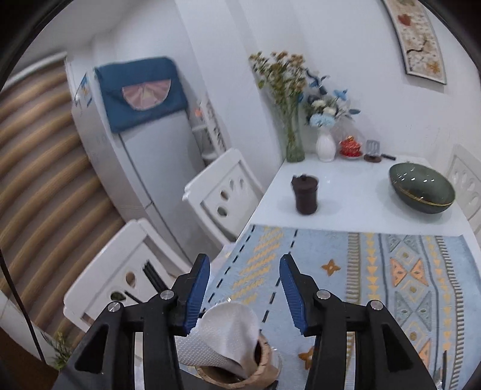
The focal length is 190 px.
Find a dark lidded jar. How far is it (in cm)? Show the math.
Pixel: (305, 195)
Opposite edges: (294, 194), (317, 194)
Size in the image = 317 − 294 = 23 px
True size ≈ 6.5 cm
Distance = focal length × true size / size in the image = 190 × 6.5 / 23 = 53.7 cm
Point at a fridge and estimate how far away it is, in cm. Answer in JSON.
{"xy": [144, 144], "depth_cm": 81.1}
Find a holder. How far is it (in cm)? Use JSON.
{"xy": [267, 365], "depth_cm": 15.0}
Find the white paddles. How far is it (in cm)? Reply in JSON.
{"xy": [225, 339], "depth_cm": 14.9}
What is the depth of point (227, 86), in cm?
67.2
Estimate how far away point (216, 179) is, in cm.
61.9
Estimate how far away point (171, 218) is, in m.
1.016
